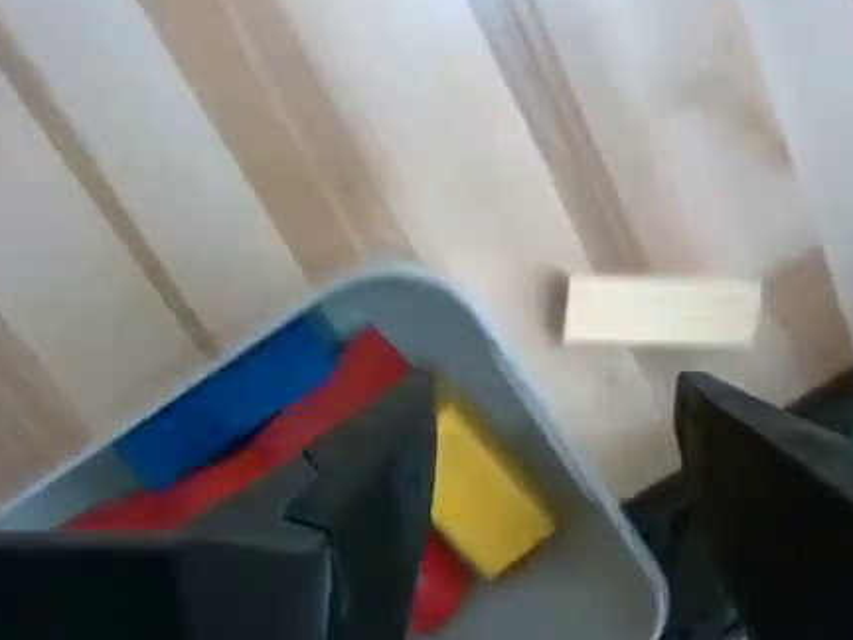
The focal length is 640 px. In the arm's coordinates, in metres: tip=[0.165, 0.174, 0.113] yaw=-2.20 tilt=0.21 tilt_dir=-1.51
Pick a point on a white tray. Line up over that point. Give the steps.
White tray: pixel (512, 384)
Going straight down, the gripper lands at: (478, 261)
Error right in the picture ≈ 0.013 m
Error up in the picture ≈ -0.046 m
Picture right, in the arm's axes = (cos(yaw), sin(yaw)) = (cos(-2.20), sin(-2.20)) = (-0.589, -0.808)
Picture up, in the arm's axes = (-sin(yaw), cos(yaw)) = (0.808, -0.589)
Move = error right × picture right + error up × picture up = 0.013 × (-0.589, -0.808) + (-0.046) × (0.808, -0.589) = (-0.045, 0.017) m
Target = tip + move = (0.165, 0.174) + (-0.045, 0.017) = (0.120, 0.191) m
Distance to move = √((-0.045)² + 0.017²) = 0.048 m
Lined up to begin with (within 0.02 m)? 0.048 ≥ 0.02, so no
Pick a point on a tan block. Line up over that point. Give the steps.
Tan block: pixel (662, 309)
Going straight down, the gripper lands at: (478, 261)
Error right in the picture ≈ 0.067 m
Error up in the picture ≈ -0.018 m
Picture right, in the arm's axes = (cos(yaw), sin(yaw)) = (cos(-2.20), sin(-2.20)) = (-0.589, -0.808)
Picture up, in the arm's axes = (-sin(yaw), cos(yaw)) = (0.808, -0.589)
Move = error right × picture right + error up × picture up = 0.067 × (-0.589, -0.808) + (-0.018) × (0.808, -0.589) = (-0.054, -0.044) m
Target = tip + move = (0.165, 0.174) + (-0.054, -0.044) = (0.111, 0.130) m
Distance to move = √((-0.054)² + (-0.044)²) = 0.070 m
Lined up to begin with (within 0.02 m)? 0.070 ≥ 0.02, so no
